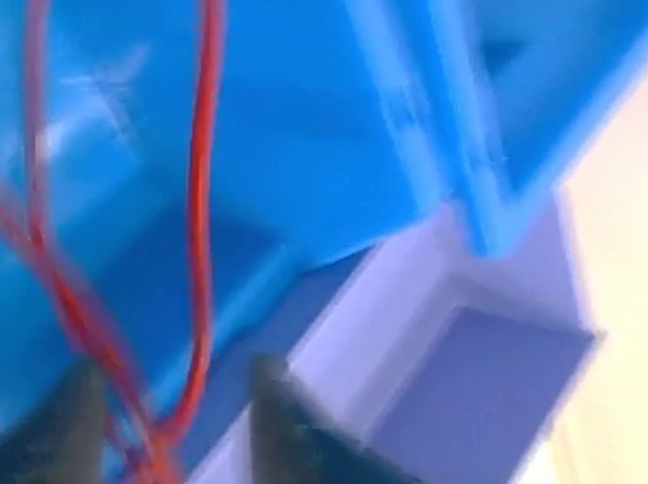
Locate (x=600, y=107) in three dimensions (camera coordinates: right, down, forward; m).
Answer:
(0.087, -0.043, 0.297)

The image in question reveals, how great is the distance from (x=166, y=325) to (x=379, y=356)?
0.593 feet

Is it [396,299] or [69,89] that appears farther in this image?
[396,299]

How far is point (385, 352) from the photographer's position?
0.425 m

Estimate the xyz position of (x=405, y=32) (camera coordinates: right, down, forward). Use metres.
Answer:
(0.019, -0.051, 0.217)

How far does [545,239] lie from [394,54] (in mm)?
214

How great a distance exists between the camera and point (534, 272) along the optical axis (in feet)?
1.378

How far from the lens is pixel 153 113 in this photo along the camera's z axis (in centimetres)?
26.6

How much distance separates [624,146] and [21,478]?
1.338ft

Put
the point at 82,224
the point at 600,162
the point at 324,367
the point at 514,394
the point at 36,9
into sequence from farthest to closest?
the point at 600,162, the point at 514,394, the point at 324,367, the point at 82,224, the point at 36,9

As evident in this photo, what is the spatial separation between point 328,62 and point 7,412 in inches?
5.63

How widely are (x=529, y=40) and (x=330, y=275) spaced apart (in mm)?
119

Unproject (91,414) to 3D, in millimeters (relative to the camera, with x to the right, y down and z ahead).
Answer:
(-30, 22, 109)

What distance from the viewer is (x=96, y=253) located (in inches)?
10.89

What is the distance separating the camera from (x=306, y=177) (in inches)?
9.73

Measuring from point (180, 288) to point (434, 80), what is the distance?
3.96 inches

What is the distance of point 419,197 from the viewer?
227 millimetres

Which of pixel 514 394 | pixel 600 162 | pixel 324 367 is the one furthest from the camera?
pixel 600 162

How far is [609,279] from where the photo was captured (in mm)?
516

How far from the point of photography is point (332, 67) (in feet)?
0.690

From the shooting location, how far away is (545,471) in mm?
619

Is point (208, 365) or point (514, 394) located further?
point (514, 394)

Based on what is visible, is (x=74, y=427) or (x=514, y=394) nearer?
(x=74, y=427)
